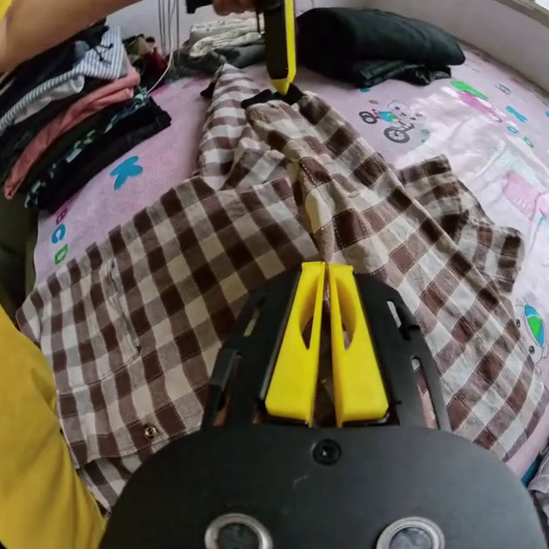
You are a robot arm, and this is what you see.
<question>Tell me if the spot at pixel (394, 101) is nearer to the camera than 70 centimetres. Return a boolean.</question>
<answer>True</answer>
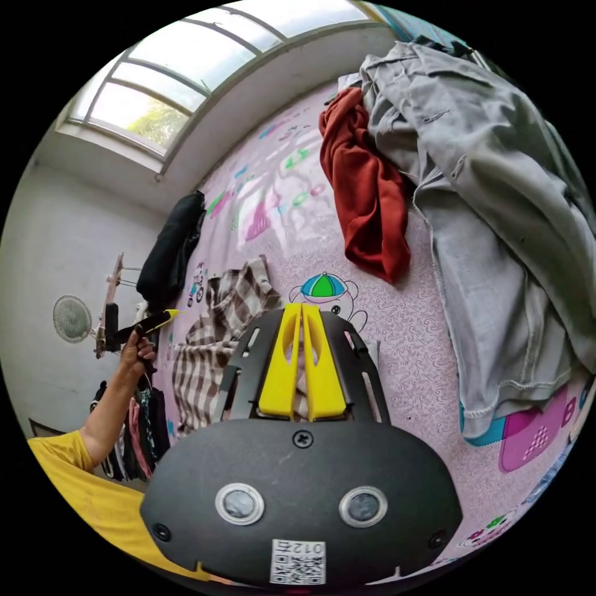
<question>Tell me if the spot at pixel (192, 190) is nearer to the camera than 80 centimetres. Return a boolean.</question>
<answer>False</answer>
